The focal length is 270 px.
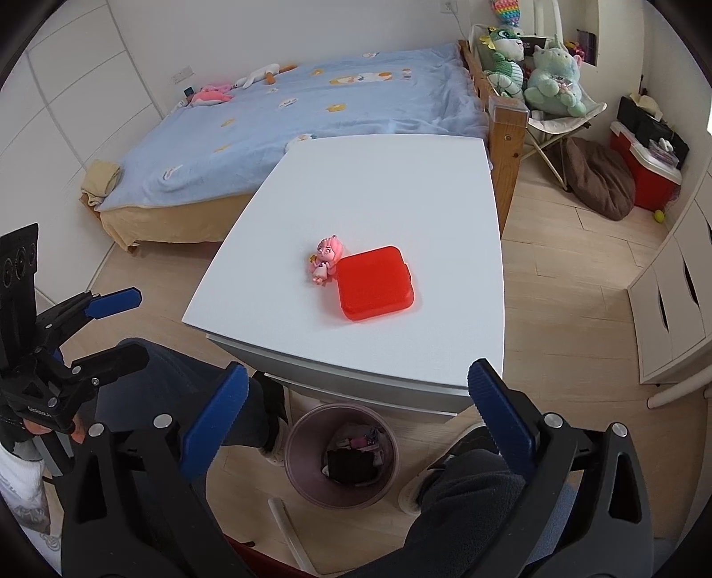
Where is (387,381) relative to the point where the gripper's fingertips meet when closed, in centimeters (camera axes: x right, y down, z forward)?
(2.9, 5.2, 12.1)

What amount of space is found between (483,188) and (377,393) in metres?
0.289

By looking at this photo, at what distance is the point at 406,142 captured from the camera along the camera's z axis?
0.389 metres

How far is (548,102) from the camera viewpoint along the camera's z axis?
0.666 metres

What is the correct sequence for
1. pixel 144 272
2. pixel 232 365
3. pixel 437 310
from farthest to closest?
pixel 144 272 → pixel 437 310 → pixel 232 365

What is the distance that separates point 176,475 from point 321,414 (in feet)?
1.562

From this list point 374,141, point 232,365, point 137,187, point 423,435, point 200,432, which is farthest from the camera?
point 137,187

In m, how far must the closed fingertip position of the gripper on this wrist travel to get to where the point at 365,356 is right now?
0.096

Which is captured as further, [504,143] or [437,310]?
[504,143]

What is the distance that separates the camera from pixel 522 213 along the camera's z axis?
87.6 cm

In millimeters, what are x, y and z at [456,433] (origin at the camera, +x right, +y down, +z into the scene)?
(242, 351, 563)

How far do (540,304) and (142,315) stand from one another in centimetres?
159.5

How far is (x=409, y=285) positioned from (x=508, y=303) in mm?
627

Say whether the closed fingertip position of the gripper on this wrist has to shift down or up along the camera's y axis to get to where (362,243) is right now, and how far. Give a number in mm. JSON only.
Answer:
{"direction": "up", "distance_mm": 84}

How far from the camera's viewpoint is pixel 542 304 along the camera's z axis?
2.235 ft

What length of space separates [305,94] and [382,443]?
1235 mm

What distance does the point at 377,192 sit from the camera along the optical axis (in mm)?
331

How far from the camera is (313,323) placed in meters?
0.249

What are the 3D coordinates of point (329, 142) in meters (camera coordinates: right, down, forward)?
(-0.046, -0.260, 0.436)

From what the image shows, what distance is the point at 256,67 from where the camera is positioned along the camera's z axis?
1.240 metres

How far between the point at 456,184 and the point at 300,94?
3.202 ft

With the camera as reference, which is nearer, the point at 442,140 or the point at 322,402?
the point at 442,140

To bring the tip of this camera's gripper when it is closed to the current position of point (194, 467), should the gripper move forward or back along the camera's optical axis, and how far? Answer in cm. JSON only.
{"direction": "back", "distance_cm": 7.2}

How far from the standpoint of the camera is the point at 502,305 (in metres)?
0.220

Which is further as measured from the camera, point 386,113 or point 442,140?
point 386,113

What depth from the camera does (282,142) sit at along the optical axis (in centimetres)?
59.7

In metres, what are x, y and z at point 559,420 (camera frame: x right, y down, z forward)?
(0.065, 0.042, 0.061)
